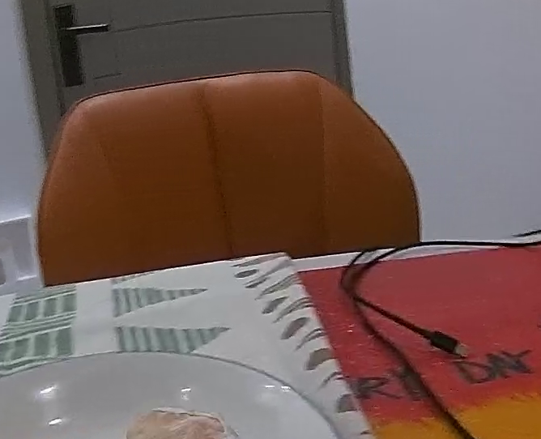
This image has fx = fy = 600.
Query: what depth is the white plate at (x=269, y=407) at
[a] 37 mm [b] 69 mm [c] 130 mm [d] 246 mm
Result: d
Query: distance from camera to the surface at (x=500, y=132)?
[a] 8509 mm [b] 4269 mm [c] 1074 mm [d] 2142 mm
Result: c
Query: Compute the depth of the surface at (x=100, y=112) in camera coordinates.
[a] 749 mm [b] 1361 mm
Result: a
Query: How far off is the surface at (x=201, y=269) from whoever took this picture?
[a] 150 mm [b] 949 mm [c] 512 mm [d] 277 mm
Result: c
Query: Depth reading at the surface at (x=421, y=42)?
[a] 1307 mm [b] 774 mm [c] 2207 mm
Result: a
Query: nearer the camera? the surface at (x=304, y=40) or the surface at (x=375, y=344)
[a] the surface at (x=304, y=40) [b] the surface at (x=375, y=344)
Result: b
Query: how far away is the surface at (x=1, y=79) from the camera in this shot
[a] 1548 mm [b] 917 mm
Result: a
